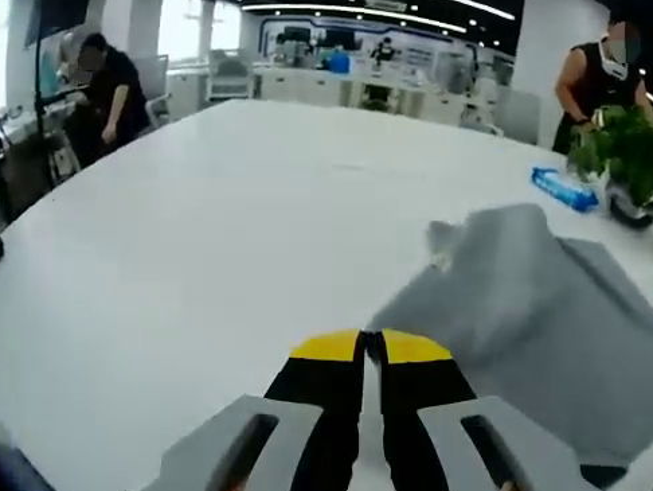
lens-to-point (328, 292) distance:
24.7 centimetres
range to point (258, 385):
17.1 centimetres
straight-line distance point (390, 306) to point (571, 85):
161.7 centimetres
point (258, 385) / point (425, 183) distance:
41.0 centimetres
